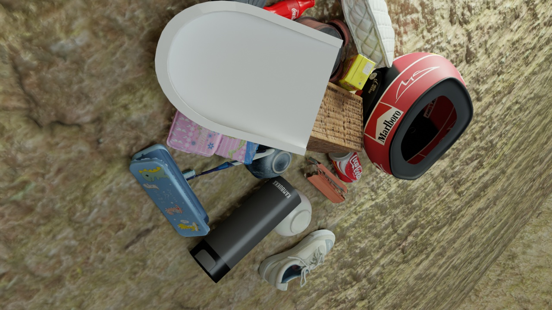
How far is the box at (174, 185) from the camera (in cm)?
68.1
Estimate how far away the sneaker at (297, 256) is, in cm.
100.7
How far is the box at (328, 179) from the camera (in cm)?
96.1
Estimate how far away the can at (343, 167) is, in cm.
96.4
